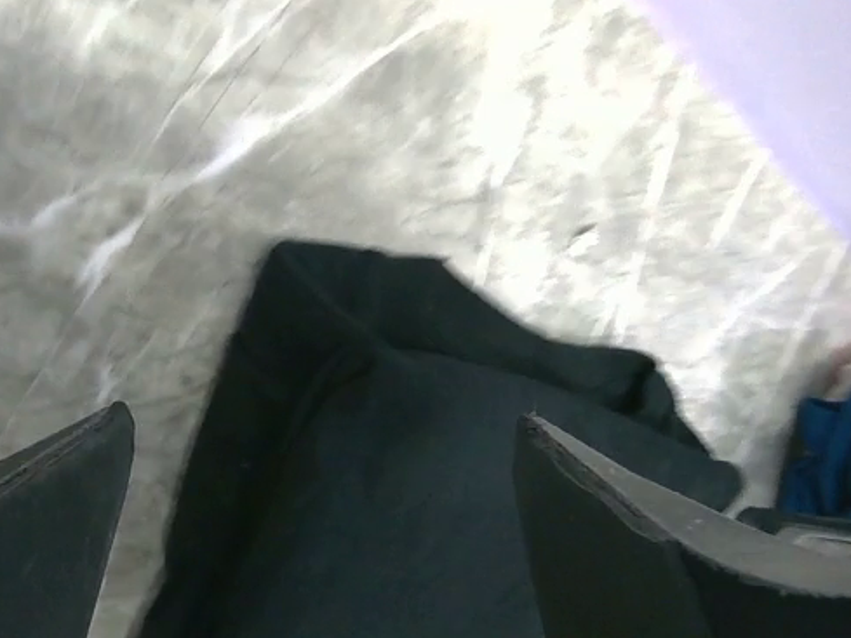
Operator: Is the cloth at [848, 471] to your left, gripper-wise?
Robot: no
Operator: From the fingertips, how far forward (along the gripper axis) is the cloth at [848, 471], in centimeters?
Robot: 14.1 cm from the fingertips.
